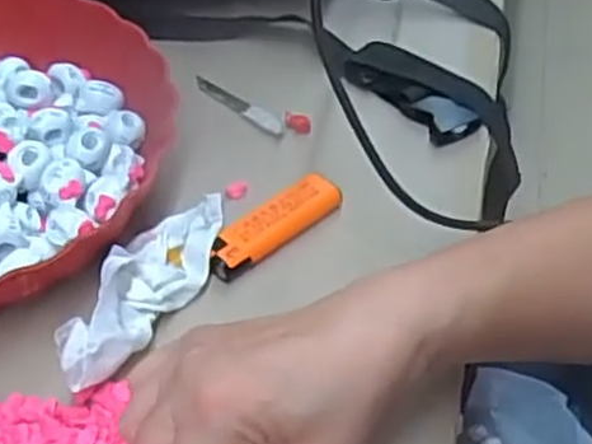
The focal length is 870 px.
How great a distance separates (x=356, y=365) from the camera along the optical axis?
1.021 ft

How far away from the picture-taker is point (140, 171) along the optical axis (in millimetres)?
476

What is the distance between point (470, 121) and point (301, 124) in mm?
97

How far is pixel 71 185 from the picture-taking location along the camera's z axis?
44.0 cm

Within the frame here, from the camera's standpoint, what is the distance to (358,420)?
31.2 cm

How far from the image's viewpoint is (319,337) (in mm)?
317

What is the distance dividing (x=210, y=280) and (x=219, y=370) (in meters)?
0.126

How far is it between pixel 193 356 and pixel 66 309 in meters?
0.129

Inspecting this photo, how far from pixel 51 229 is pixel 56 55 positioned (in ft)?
0.503

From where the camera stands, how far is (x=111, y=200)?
43.7 centimetres

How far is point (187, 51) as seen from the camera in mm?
582

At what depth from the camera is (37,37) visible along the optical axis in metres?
0.531

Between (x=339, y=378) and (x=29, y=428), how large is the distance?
0.149m

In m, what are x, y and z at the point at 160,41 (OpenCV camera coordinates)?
(-0.090, -0.119, 0.590)

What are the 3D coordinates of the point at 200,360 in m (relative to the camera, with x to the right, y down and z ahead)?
(-0.035, 0.051, 0.315)

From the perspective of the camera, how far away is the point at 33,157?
45.1 centimetres

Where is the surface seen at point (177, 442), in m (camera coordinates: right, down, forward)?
(-0.042, 0.078, 0.300)
